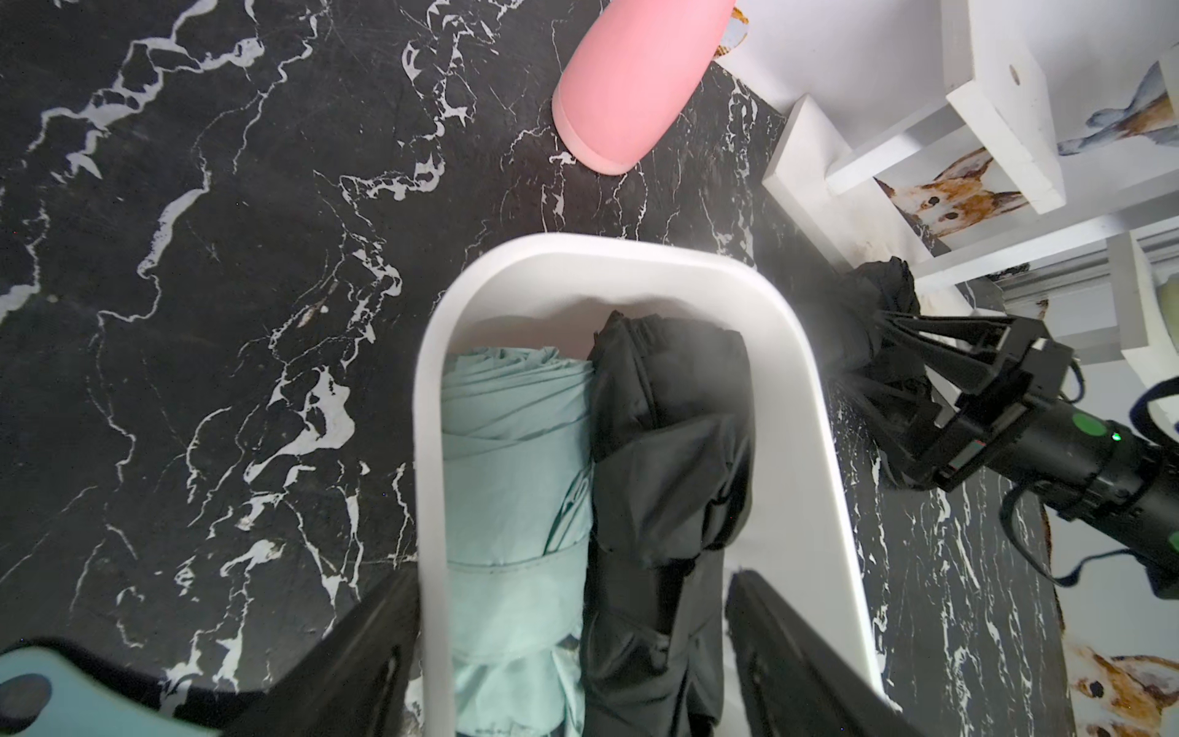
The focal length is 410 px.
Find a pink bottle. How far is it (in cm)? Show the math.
Pixel: (645, 52)
Endpoints: (586, 36), (688, 100)
Apparent size = √((688 − 586)² + (100 − 36)²) = 120 px
True size ≈ 7.5 cm
Distance = focal length × true size ÷ apparent size = 410 × 7.5 ÷ 120 = 25.6 cm
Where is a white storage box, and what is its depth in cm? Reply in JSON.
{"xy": [542, 290], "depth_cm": 14.5}
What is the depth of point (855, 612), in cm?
15.8
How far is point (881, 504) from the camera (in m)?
0.400
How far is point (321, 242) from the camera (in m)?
0.221
